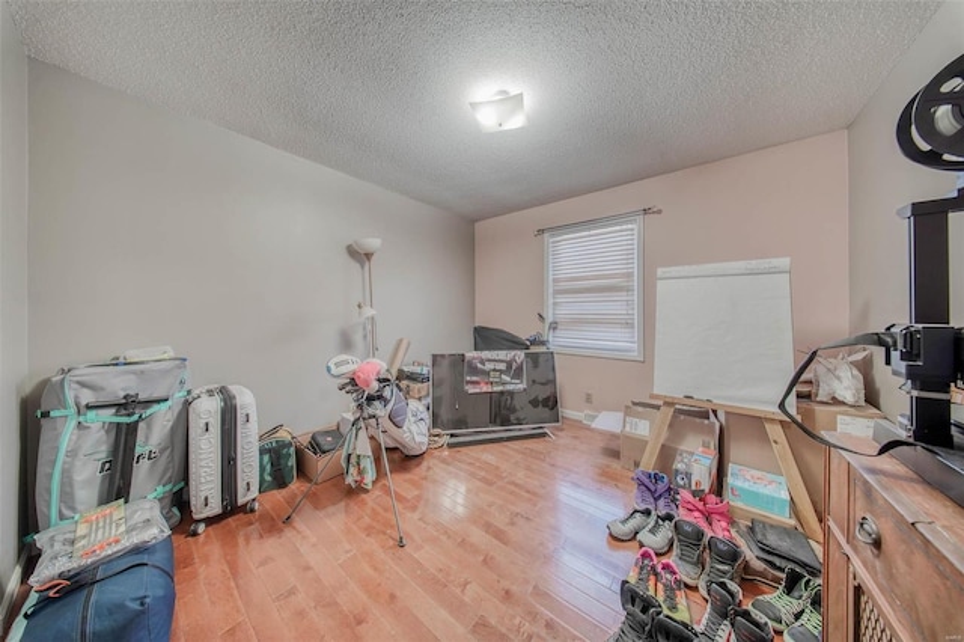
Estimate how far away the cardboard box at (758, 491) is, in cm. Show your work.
Edges: (726, 483), (790, 499)
True size across the view ~ 36.0 cm
Size in the image = sqrt((790 - 726)**2 + (499 - 483)**2) = 66 px
Focal length ~ 310 px
Depth = focal length * true size / size in the image = 310 * 36.0 / 66 = 169.1 cm
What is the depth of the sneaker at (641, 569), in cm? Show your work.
Edges: (655, 553), (638, 589)
True size across the view ~ 16.8 cm
Size in the image = sqrt((655 - 638)**2 + (589 - 553)**2) = 40 px
Depth = focal length * true size / size in the image = 310 * 16.8 / 40 = 130.2 cm
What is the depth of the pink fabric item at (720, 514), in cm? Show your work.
Edges: (714, 494), (724, 538)
True size across the view ~ 23.4 cm
Size in the image = sqrt((724 - 714)**2 + (538 - 494)**2) = 45 px
Depth = focal length * true size / size in the image = 310 * 23.4 / 45 = 161.2 cm
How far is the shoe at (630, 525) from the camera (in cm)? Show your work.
Edges: (610, 536), (654, 513)
True size across the view ~ 26.1 cm
Size in the image = sqrt((654 - 610)**2 + (536 - 513)**2) = 50 px
Depth = focal length * true size / size in the image = 310 * 26.1 / 50 = 161.8 cm
